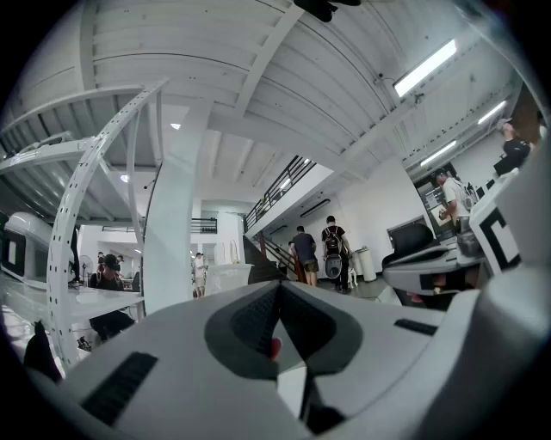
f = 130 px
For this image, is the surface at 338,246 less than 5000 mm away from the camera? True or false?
True.
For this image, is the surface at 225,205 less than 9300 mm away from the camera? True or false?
True.
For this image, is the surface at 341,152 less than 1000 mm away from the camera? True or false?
False.
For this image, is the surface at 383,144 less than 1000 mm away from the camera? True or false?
False.
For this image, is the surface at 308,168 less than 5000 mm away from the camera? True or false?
True.
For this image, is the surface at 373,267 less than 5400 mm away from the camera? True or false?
True.
